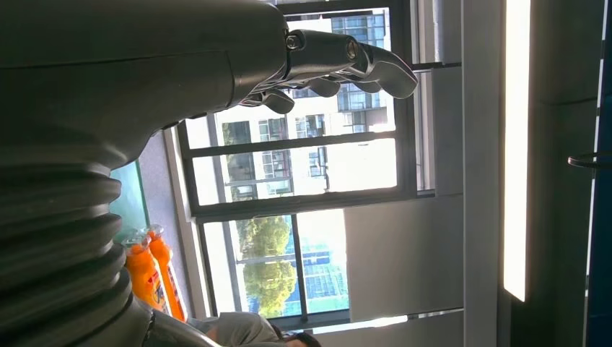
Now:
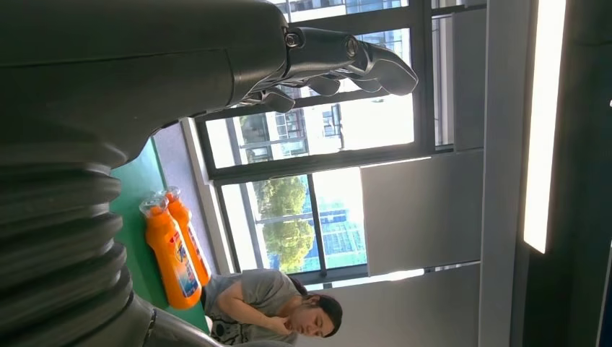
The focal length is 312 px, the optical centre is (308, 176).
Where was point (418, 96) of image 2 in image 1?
[401, 143]
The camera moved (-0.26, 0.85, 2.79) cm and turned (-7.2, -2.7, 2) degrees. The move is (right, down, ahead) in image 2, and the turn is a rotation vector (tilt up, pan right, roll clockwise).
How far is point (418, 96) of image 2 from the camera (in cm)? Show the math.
In image 1: (401, 143)
Lens distortion: small
Without the rotation = (401, 143) rotated by (7.2, 2.7, -2) degrees = (418, 98)
Disparity in y = 98 - 96 = 2 px, too small to triangulate
Depth: about 314.7 cm
